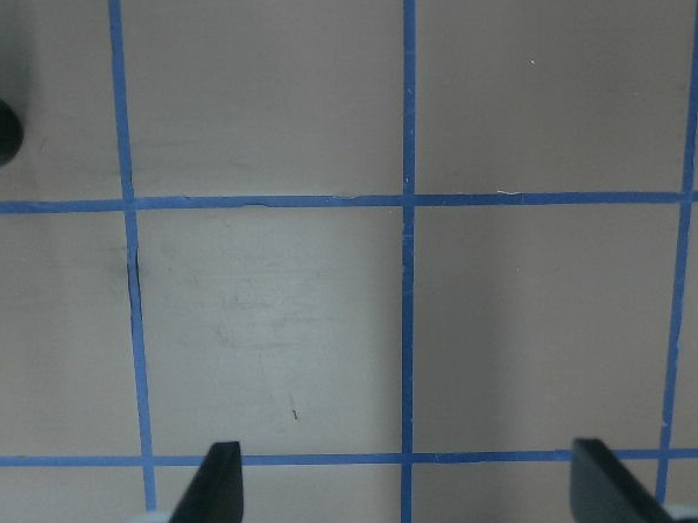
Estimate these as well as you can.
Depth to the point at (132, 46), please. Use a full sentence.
The distance between the lens and the point at (132, 46) is 0.446 m.

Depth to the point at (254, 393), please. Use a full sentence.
The distance between the lens and the point at (254, 393) is 0.492 m.

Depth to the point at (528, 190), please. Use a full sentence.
The distance between the lens and the point at (528, 190) is 0.458 m.

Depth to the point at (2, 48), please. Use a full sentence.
The distance between the lens and the point at (2, 48) is 0.448 m.

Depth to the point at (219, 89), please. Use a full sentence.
The distance between the lens and the point at (219, 89) is 0.450 m.

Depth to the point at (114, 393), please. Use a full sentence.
The distance between the lens and the point at (114, 393) is 0.494 m.

